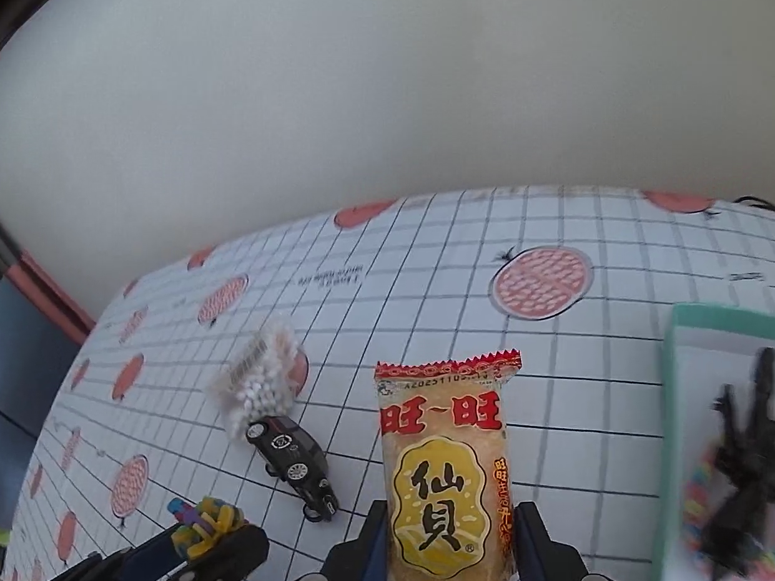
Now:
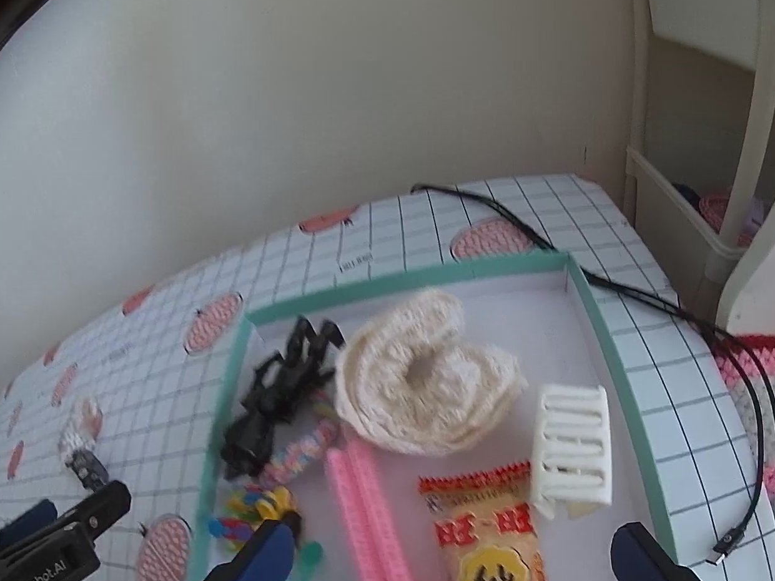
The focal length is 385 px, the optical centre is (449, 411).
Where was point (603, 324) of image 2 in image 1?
out of view
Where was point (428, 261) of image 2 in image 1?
out of view
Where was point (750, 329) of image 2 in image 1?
out of view
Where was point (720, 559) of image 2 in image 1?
out of view
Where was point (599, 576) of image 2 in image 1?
out of view
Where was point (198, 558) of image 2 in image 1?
out of view
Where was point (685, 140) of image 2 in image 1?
out of view
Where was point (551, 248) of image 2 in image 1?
out of view
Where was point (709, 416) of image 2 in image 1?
out of view
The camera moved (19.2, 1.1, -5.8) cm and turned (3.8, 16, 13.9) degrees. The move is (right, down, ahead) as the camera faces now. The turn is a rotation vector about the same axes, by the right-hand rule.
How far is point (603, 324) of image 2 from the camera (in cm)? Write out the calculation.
Same point in image 1: out of view, so can't triangulate
Depth ≈ 19.2 cm
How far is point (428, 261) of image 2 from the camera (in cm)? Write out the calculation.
Same point in image 1: out of view, so can't triangulate
Depth ≈ 28.3 cm
